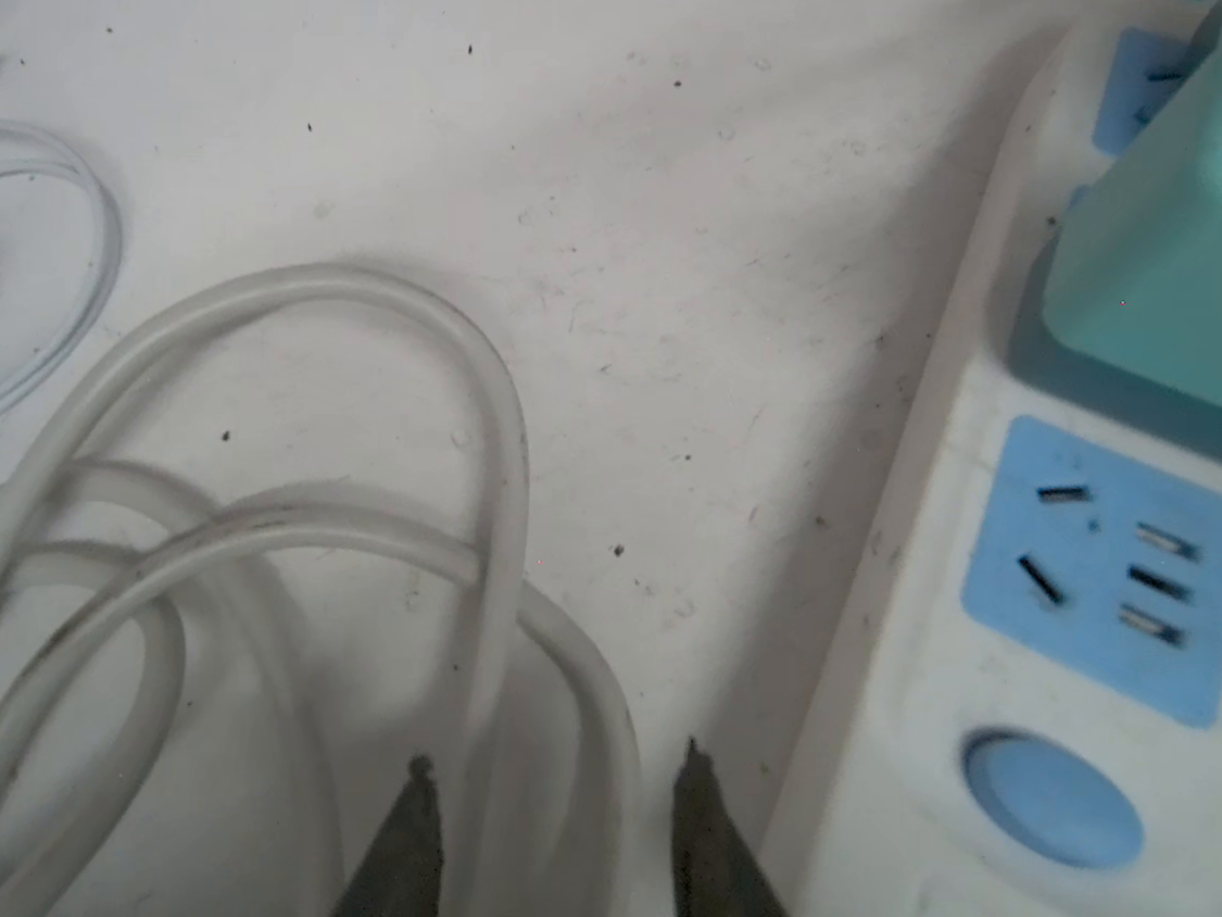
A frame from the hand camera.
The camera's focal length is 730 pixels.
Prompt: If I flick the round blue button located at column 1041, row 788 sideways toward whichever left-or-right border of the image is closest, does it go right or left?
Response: right

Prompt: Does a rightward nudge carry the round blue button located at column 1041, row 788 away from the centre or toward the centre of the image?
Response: away from the centre

